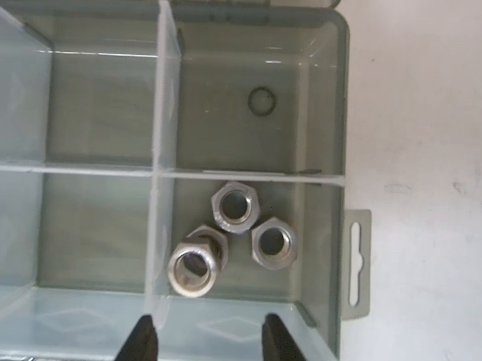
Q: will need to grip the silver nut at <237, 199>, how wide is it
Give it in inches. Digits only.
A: 0.9
